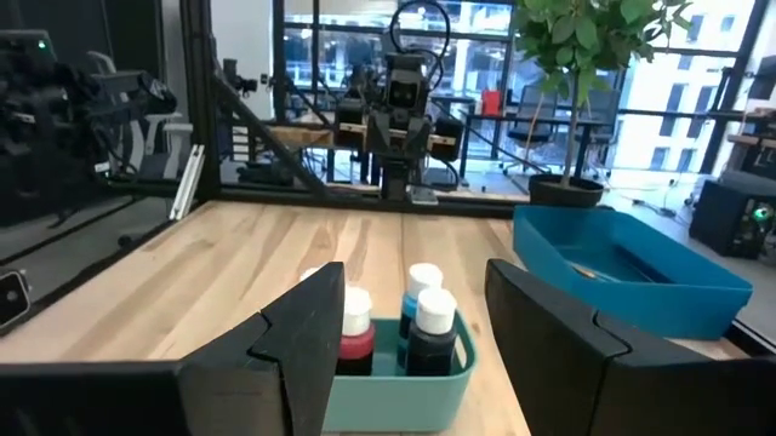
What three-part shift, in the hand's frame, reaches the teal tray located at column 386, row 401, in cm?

The three-part move needed to put the fingertips on the teal tray located at column 386, row 401 is 1.1 centimeters left, 15.6 centimeters down and 10.8 centimeters forward.

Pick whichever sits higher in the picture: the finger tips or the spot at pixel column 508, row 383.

The finger tips are higher in the picture.

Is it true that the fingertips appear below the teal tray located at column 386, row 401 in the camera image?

No.

